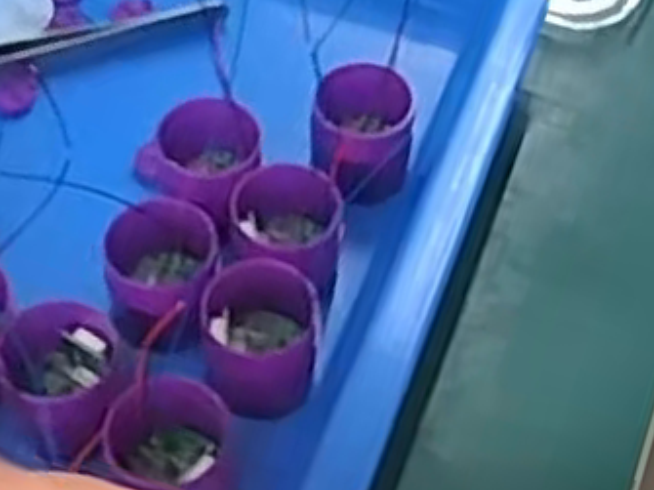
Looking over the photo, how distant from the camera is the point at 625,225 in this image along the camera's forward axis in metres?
0.400

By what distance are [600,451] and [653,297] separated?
48 mm

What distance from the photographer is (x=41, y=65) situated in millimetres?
416

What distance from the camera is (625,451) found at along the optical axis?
383 mm

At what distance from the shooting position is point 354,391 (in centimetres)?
35.4

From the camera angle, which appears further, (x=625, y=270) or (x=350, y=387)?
(x=625, y=270)

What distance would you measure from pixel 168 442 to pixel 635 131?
0.178m

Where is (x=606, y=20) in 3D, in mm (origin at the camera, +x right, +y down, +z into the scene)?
(91, -73, 440)

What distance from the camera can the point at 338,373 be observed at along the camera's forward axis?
0.362 m

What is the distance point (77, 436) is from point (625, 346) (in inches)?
6.24

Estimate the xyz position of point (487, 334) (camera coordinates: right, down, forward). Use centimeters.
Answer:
(4.5, 2.5, 38.1)

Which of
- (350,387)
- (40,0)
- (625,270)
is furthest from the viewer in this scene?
(40,0)

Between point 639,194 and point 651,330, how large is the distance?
1.70 inches

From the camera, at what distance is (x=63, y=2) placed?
43.7 centimetres

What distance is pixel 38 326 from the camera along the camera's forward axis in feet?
1.127

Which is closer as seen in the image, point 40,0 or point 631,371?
point 631,371

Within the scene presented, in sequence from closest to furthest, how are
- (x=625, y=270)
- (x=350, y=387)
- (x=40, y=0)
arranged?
(x=350, y=387) < (x=625, y=270) < (x=40, y=0)

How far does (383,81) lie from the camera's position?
391 millimetres

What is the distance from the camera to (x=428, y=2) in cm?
44.3

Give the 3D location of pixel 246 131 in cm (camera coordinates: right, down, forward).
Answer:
(-2.2, -3.2, 38.3)

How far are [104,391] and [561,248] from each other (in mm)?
139
